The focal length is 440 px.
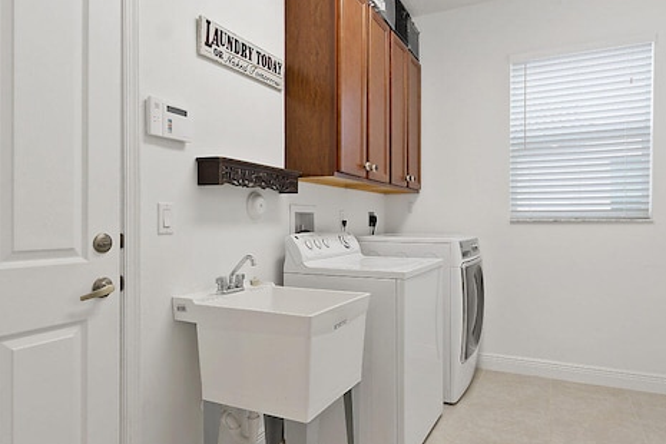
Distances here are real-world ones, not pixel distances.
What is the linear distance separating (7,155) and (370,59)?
6.23 ft

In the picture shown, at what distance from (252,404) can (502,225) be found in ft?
7.63

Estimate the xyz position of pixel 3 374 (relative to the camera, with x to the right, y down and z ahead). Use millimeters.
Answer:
(-837, 387, 1181)

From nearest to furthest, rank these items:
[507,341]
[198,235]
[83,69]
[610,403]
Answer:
1. [83,69]
2. [198,235]
3. [610,403]
4. [507,341]

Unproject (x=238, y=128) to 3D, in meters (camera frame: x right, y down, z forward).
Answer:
(-0.42, -0.42, 1.97)

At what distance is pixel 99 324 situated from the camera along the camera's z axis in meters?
1.41

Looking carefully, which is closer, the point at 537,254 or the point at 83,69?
the point at 83,69

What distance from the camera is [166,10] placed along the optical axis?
1.61 m

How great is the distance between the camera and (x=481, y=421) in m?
2.42

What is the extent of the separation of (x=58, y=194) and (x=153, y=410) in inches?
32.0

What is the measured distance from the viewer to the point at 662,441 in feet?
7.12

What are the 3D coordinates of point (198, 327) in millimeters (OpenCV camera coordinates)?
(-487, 382, 1647)

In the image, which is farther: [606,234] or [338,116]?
[606,234]

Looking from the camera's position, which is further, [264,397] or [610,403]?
[610,403]

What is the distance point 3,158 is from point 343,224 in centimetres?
203

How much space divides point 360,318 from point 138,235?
2.83 ft

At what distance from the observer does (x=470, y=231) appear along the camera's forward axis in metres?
3.32

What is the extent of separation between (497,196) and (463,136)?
535 millimetres

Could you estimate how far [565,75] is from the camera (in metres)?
3.00

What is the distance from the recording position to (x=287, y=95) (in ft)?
7.53

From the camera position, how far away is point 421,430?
2151mm

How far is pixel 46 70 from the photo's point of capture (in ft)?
4.10

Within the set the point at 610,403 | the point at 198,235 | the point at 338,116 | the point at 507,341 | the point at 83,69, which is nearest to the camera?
the point at 83,69
